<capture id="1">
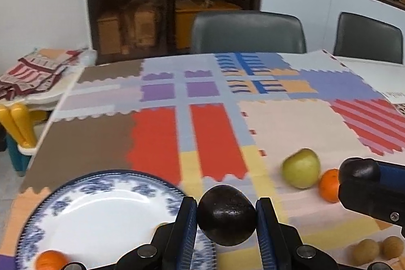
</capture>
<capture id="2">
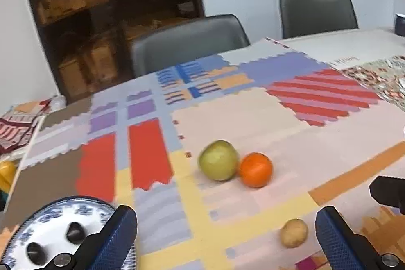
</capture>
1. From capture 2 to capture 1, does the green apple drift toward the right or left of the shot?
Right
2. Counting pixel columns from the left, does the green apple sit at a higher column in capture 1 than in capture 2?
Yes
